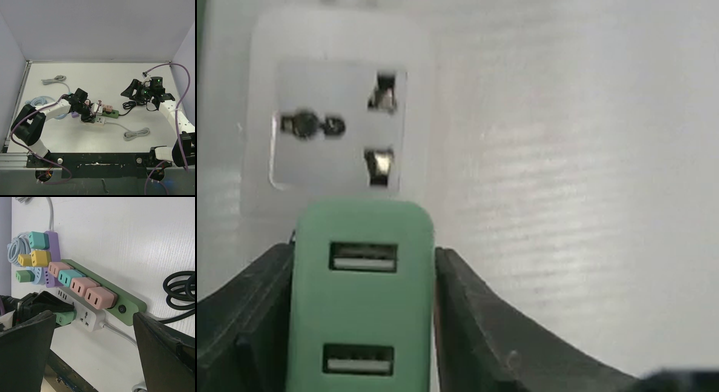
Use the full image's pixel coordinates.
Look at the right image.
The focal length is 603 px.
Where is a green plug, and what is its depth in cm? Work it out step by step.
Location: (359, 337)
Opposite edges: (292, 307), (432, 316)
Span in pixels = sqrt((432 - 292)**2 + (316 - 307)**2) = 140 px
True span ~ 2.7 cm
Distance = focal length * true span / span in pixels = 603 * 2.7 / 140 = 11.6 cm
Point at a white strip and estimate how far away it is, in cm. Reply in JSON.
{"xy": [413, 108], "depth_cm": 15.8}
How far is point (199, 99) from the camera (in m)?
0.184
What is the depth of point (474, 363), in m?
0.078
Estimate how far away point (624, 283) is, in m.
0.193
